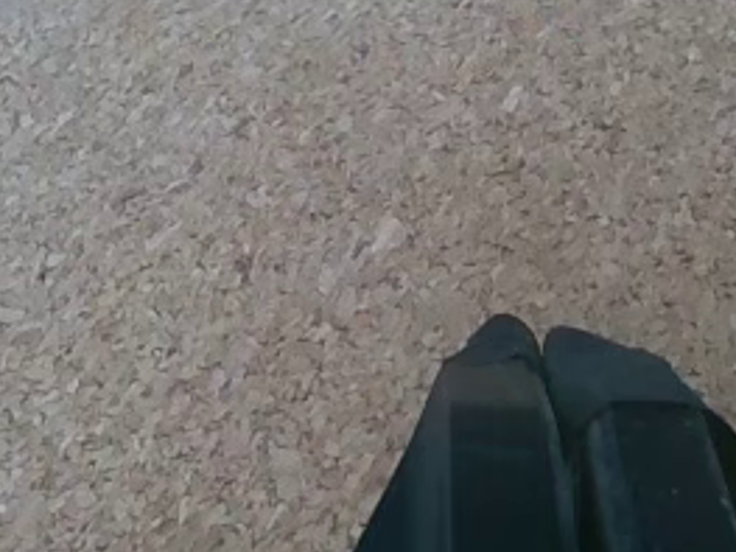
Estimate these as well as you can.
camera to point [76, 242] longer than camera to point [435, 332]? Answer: Yes
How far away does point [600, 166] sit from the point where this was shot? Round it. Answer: Approx. 12 cm
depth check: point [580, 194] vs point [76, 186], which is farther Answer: Point [76, 186]
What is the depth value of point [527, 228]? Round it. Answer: Approx. 12 cm
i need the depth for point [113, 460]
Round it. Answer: Approx. 11 cm
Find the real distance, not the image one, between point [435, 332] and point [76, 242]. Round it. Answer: Approx. 5 cm
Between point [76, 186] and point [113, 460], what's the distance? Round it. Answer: Approx. 4 cm
